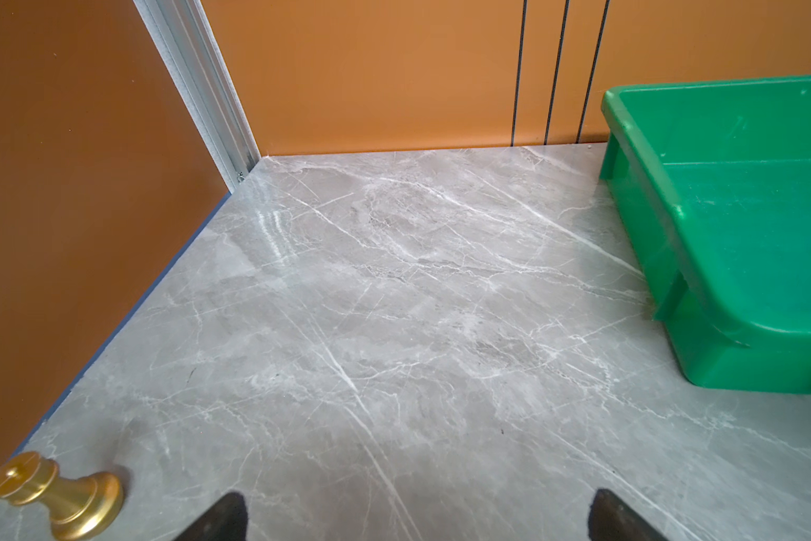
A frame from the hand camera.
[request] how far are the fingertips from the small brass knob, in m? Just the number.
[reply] 0.170
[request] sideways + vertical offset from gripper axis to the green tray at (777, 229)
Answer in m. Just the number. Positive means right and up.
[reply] (0.256, 0.023)
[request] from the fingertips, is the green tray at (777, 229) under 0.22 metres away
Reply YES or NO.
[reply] NO
